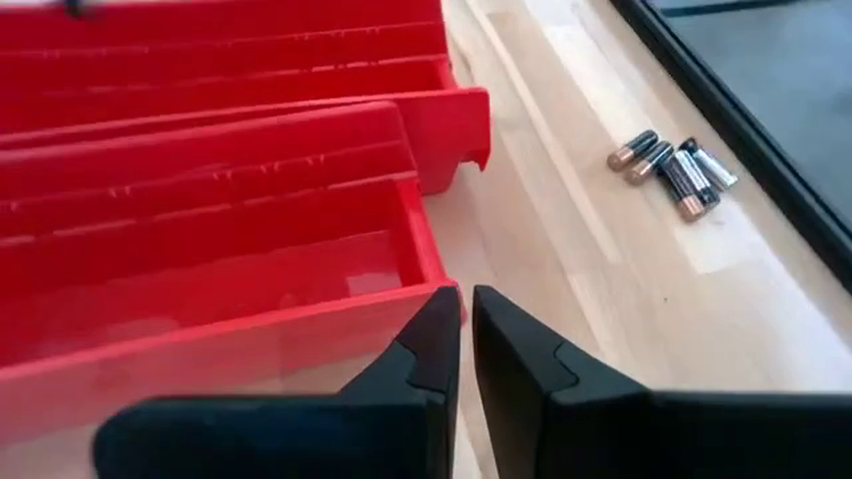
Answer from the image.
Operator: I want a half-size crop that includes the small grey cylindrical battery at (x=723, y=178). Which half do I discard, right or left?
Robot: left
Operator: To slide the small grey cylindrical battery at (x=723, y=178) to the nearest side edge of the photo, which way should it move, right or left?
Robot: right
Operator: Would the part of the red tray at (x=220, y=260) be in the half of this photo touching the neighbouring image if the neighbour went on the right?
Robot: no
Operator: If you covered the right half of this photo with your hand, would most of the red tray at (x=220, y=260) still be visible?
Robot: yes
